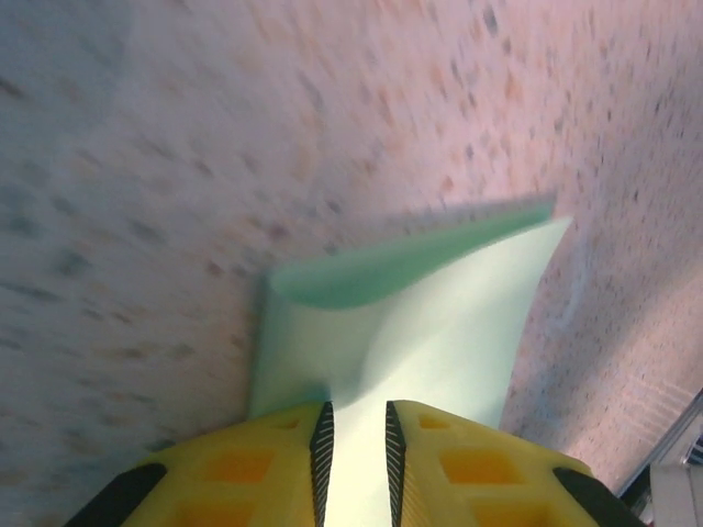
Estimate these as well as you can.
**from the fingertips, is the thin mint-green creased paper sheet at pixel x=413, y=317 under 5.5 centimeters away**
Yes

